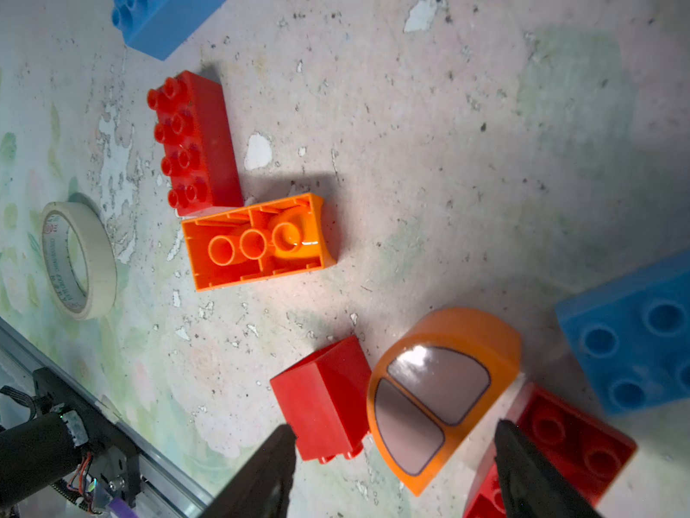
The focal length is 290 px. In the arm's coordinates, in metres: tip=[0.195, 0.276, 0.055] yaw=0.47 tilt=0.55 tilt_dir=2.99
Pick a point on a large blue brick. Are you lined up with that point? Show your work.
Large blue brick: pixel (687, 314)
Where the gripper would land: (404, 413)
Offset right in the picture ≈ 0.075 m
Offset up in the picture ≈ 0.043 m
Picture right, in the arm's axes = (cos(yaw), sin(yaw)) = (cos(0.47), sin(0.47)) = (0.892, 0.453)
Picture up, in the arm's axes = (-sin(yaw), cos(yaw)) = (-0.453, 0.892)
Move = offset right × picture right + offset up × picture up = 0.075 × (0.892, 0.453) + 0.043 × (-0.453, 0.892) = (0.047, 0.072) m
New position = tip + move = (0.195, 0.276) + (0.047, 0.072) = (0.242, 0.348) m
Length of the move = √(0.047² + 0.072²) = 0.086 m
Lined up (within 0.02 m)? 0.086 ≥ 0.02, so no
